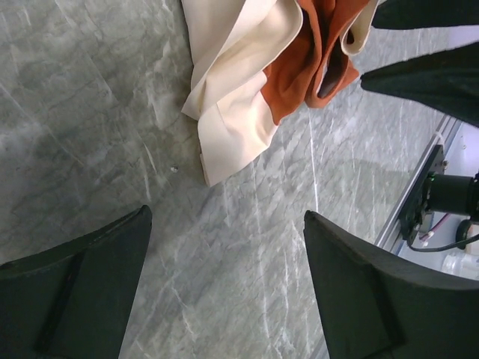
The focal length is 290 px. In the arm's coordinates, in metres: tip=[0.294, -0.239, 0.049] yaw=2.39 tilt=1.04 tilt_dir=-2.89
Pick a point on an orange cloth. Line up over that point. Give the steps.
Orange cloth: at (298, 76)
Spot straight below the gripper: (184, 206)
Offset right in the image ≈ 0.044 m
Offset up in the image ≈ 0.077 m
Image right, in the arm's axes = (cos(yaw), sin(yaw)) = (cos(2.39), sin(2.39)) = (-0.731, 0.683)
Image up, in the arm's axes = (-sin(yaw), cos(yaw)) = (-0.683, -0.731)
Move = offset right × image right + offset up × image up = 0.044 × (-0.731, 0.683) + 0.077 × (-0.683, -0.731) = (-0.085, -0.026) m
Target = tip + move = (0.294, -0.239) + (-0.085, -0.026) = (0.209, -0.265) m
Length of the move = √((-0.085)² + (-0.026)²) = 0.089 m
Already lined up (within 0.02 m)? 0.089 ≥ 0.02, so no
